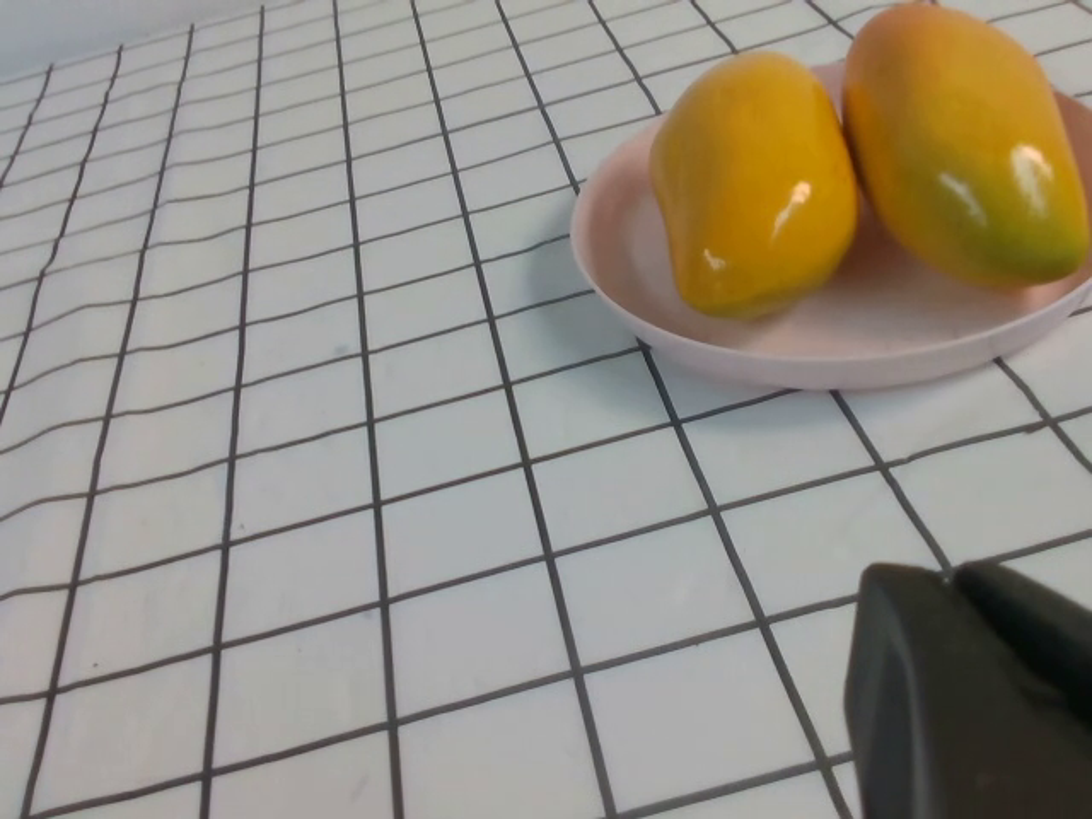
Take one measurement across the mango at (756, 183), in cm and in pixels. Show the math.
True span ≈ 6.1 cm
Edge pixels: (659, 207), (850, 162)
Span in the image = √((850 - 659)² + (207 - 162)²) = 196 px
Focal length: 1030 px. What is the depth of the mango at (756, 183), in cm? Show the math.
Distance from the camera = focal length · true span / span in the image = 1030 · 6.1 / 196 = 32.1 cm
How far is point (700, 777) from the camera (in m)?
0.235
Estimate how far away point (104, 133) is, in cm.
59.4
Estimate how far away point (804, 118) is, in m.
0.327
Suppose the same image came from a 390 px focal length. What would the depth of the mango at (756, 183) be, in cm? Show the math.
Distance from the camera = focal length · true span / span in the image = 390 · 6.1 / 196 = 12.1 cm
